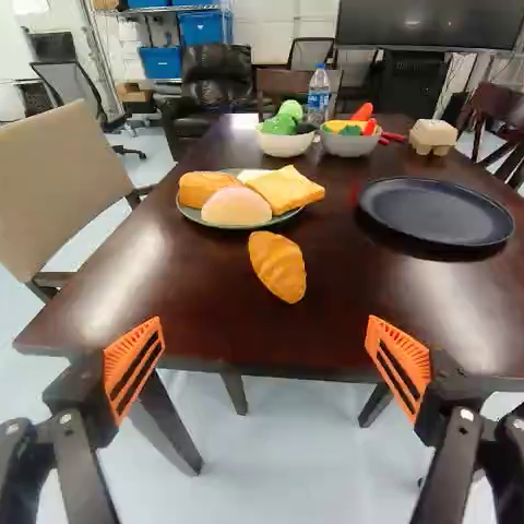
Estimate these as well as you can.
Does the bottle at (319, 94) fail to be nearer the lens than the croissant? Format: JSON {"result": "yes"}
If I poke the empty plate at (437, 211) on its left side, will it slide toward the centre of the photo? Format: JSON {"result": "no"}
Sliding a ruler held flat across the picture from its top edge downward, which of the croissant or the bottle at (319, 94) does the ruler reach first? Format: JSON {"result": "the bottle"}
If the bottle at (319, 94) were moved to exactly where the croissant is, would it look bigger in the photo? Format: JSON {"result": "yes"}
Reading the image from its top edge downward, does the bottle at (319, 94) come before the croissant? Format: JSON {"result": "yes"}
